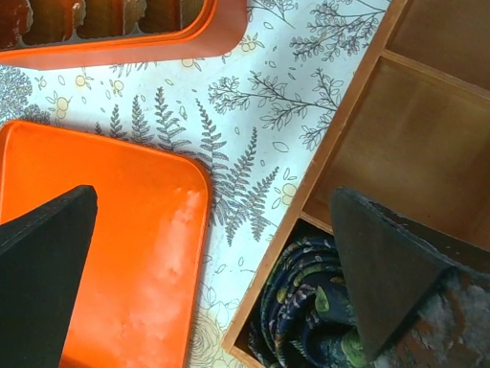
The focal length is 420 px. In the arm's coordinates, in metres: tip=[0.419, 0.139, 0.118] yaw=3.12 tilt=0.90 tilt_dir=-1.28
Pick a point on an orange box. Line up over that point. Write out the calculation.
Orange box: pixel (209, 37)
Spot straight below the gripper: (281, 168)
Error right in the picture ≈ -0.031 m
Error up in the picture ≈ 0.073 m
Picture right, in the arm's axes = (cos(yaw), sin(yaw)) = (cos(3.12), sin(3.12)) = (-1.000, 0.022)
Picture up, in the arm's axes = (-sin(yaw), cos(yaw)) = (-0.022, -1.000)
Move = error right × picture right + error up × picture up = -0.031 × (-1.000, 0.022) + 0.073 × (-0.022, -1.000) = (0.029, -0.074) m
New position = tip + move = (0.419, 0.139) + (0.029, -0.074) = (0.448, 0.065) m
Distance to move = √(0.029² + (-0.074)²) = 0.079 m
Already lined up (within 0.02 m)? 0.079 ≥ 0.02, so no
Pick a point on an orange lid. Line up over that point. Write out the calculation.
Orange lid: pixel (130, 325)
Spot straight below the gripper: (281, 168)
Error right in the picture ≈ -0.111 m
Error up in the picture ≈ -0.116 m
Picture right, in the arm's axes = (cos(yaw), sin(yaw)) = (cos(3.12), sin(3.12)) = (-1.000, 0.022)
Picture up, in the arm's axes = (-sin(yaw), cos(yaw)) = (-0.022, -1.000)
Move = error right × picture right + error up × picture up = -0.111 × (-1.000, 0.022) + (-0.116) × (-0.022, -1.000) = (0.114, 0.114) m
New position = tip + move = (0.419, 0.139) + (0.114, 0.114) = (0.533, 0.253) m
Distance to move = √(0.114² + 0.114²) = 0.161 m
Already lined up (within 0.02 m)? 0.161 ≥ 0.02, so no
